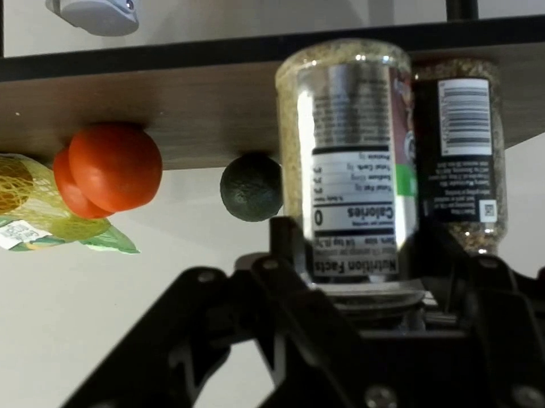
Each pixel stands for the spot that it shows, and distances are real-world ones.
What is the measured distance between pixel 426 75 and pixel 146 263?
514 millimetres

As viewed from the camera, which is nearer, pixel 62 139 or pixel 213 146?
pixel 62 139

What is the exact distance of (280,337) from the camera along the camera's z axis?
0.336 ft

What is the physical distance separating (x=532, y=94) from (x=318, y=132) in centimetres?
15.9

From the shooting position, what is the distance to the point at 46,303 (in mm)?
626

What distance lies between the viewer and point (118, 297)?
0.614 metres

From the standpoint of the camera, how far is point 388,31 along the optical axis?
17.3 cm

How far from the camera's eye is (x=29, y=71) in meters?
0.195

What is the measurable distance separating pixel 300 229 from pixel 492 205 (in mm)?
89

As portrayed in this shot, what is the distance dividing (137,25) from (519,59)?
285mm

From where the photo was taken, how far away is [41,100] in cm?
22.5

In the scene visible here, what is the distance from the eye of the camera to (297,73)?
0.504 feet

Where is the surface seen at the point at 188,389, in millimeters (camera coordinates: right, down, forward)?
(-19, 43, 96)

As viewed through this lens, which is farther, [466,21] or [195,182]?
[195,182]

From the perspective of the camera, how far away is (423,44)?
170 millimetres

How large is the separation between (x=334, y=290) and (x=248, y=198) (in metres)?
0.249

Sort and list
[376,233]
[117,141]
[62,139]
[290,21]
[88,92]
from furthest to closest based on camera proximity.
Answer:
[290,21]
[62,139]
[117,141]
[88,92]
[376,233]

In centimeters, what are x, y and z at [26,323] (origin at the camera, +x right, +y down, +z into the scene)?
(-36.7, 18.0, 63.0)

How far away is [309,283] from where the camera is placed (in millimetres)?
145

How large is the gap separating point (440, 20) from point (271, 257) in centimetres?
56.5

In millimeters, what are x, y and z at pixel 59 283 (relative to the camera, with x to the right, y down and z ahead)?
(-315, 117, 623)

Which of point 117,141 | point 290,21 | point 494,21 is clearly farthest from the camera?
point 290,21

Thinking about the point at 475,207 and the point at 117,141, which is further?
the point at 117,141
